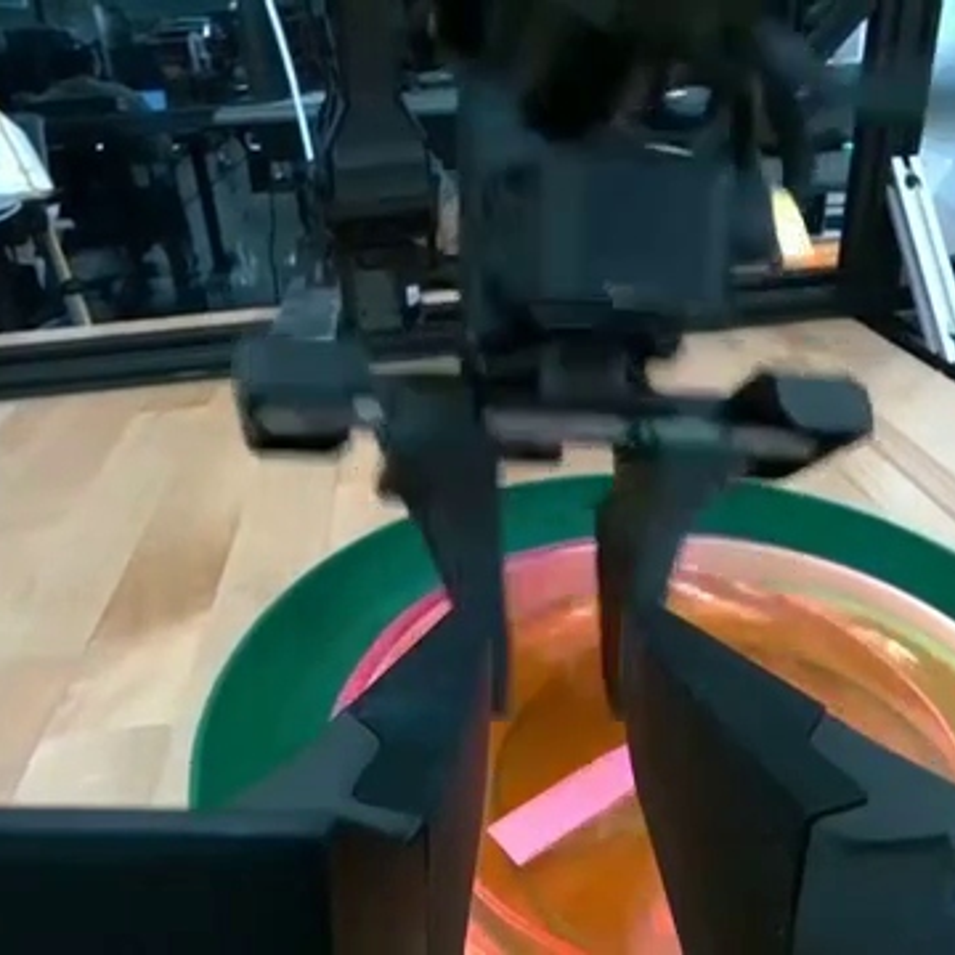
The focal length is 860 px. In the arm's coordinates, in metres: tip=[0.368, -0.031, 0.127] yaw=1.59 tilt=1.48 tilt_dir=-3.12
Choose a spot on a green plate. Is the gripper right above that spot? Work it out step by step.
Green plate: pixel (309, 640)
Going straight down, the gripper lands: below the picture
Offset right in the picture: about -0.070 m
Offset up in the picture: about 0.141 m
Picture right, in the arm's axes = (cos(yaw), sin(yaw)) = (cos(1.59), sin(1.59)) = (-0.019, 1.000)
Picture up, in the arm's axes = (-sin(yaw), cos(yaw)) = (-1.000, -0.019)
Move = offset right * picture right + offset up * picture up = -0.070 * (-0.019, 1.000) + 0.141 * (-1.000, -0.019) = (-0.140, -0.073) m
New position = tip + move = (0.368, -0.031) + (-0.140, -0.073) = (0.228, -0.104) m
Distance to move = sqrt((-0.140)^2 + (-0.073)^2) = 0.158 m
Lined up (within 0.02 m)? 0.158 >= 0.02, so no
